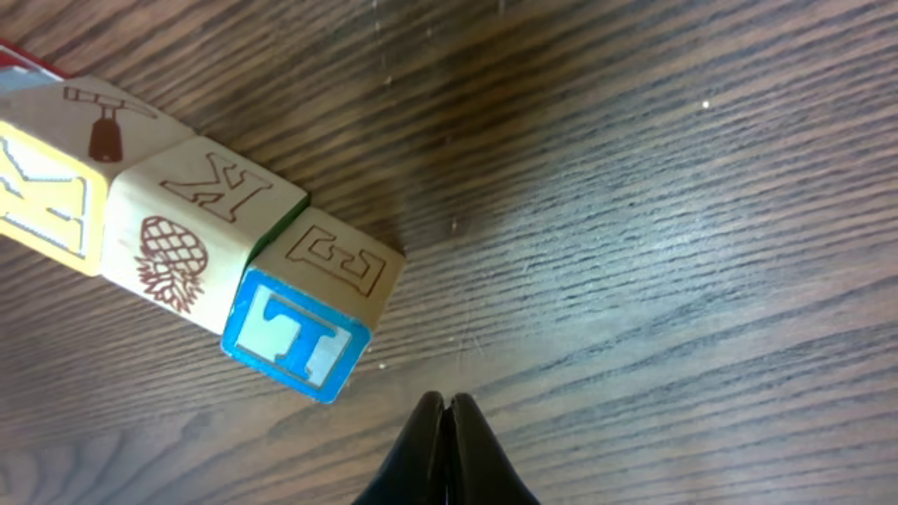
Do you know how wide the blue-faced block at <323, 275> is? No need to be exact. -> 29mm
